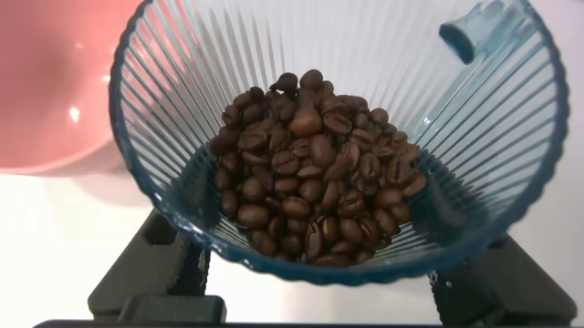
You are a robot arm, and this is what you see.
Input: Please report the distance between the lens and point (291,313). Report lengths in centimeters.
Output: Estimated at 13.7 cm.
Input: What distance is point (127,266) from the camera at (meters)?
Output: 0.072 m from the camera.
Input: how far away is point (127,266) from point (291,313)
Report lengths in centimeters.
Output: Best guess: 8.8 cm.
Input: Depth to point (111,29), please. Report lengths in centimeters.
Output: I'd say 18.8 cm.
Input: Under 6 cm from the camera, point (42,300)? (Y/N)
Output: N.
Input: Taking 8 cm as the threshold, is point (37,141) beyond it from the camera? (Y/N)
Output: Y.
